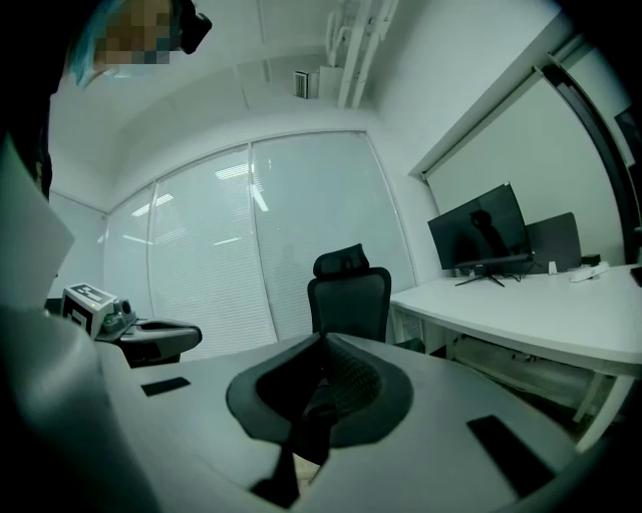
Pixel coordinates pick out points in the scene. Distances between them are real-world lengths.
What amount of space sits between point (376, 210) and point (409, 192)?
436 mm

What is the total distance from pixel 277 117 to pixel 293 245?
1477 millimetres

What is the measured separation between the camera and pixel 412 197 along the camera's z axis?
1273mm

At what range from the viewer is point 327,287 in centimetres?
93.6

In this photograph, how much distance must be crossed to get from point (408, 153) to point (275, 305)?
6.006 ft

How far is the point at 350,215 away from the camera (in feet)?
3.924

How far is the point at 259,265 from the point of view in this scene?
41.92 inches

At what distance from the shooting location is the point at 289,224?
1134 millimetres

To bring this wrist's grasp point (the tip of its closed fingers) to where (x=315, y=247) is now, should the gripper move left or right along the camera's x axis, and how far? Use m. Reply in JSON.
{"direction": "left", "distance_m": 0.053}

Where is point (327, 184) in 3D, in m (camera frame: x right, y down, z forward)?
(0.034, -0.610, 1.215)

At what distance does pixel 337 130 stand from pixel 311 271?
144.6 centimetres

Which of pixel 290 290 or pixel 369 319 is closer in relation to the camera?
pixel 369 319

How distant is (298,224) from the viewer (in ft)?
3.745

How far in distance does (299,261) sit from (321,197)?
0.544m

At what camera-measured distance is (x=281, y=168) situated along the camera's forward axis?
1.198 meters

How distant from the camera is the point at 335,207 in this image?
119.2cm

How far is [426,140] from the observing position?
37.83 inches

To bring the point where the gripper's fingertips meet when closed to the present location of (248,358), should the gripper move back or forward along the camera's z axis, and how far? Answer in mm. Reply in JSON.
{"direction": "back", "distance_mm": 41}

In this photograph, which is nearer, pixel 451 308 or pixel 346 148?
pixel 451 308

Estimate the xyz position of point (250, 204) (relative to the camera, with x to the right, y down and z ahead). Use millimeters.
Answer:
(-588, -418, 1119)

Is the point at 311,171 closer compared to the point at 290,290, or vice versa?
the point at 290,290

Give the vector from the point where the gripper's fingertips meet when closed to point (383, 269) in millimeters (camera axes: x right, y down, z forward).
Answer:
(311, 9, 631)

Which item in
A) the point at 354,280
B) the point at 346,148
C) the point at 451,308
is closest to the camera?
the point at 451,308

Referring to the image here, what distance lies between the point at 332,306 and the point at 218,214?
3.723 ft

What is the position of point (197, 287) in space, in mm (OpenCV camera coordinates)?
(-994, 238, 984)

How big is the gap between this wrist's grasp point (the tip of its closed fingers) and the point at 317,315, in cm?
87.0

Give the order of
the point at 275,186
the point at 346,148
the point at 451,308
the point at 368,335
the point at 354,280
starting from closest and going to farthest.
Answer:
the point at 451,308
the point at 368,335
the point at 354,280
the point at 275,186
the point at 346,148
